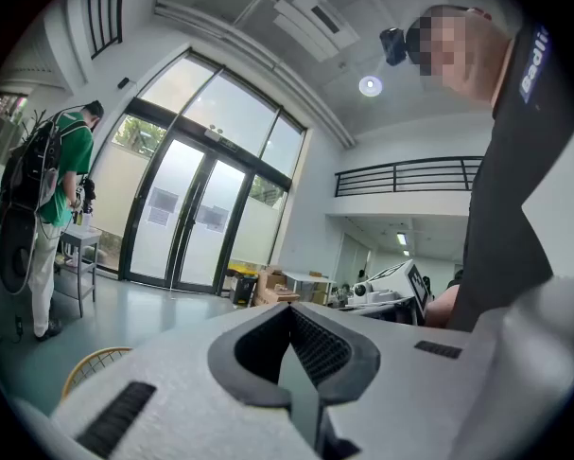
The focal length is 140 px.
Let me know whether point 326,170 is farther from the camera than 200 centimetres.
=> yes
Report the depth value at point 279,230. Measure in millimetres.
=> about 2998 millimetres
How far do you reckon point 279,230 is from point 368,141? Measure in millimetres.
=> about 3449 millimetres
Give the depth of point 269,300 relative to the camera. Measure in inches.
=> about 78.9 inches
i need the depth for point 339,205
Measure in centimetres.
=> about 331.0 centimetres
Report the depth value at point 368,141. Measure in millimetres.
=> about 3288 millimetres
